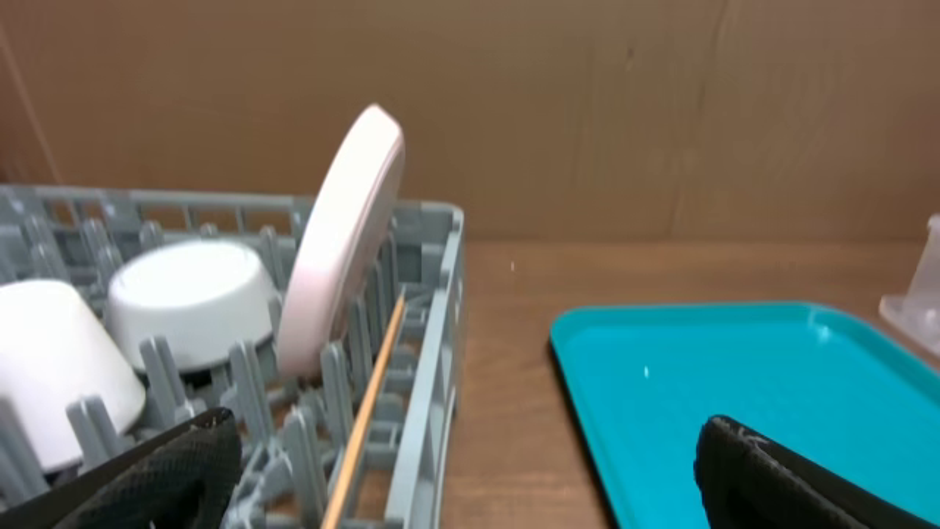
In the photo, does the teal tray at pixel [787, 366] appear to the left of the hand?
No
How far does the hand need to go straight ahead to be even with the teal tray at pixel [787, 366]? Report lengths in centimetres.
25.9 cm
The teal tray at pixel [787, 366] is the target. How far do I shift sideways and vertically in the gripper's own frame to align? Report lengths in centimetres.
Right by 27.3 cm, down by 18.6 cm
